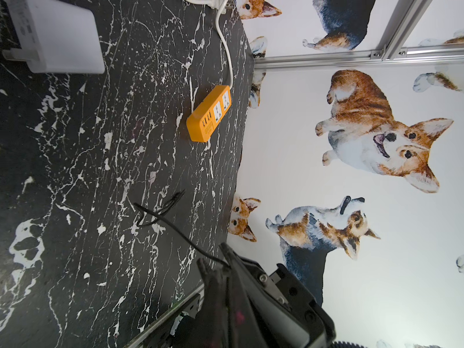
**If the orange power strip were put where the white charger is and the white charger where the orange power strip is, would the white charger be moving toward the camera?**
no

**If the white charger and the orange power strip were packed into a tray keeping their left-to-right order from the photo, which end would the orange power strip go in, right or left?**
right

**Is the claim 'the orange power strip is nearer the camera than the white charger' false?**
yes

**Sweeping across the picture rightward, which of the orange power strip or the white charger gets touched first?**
the white charger

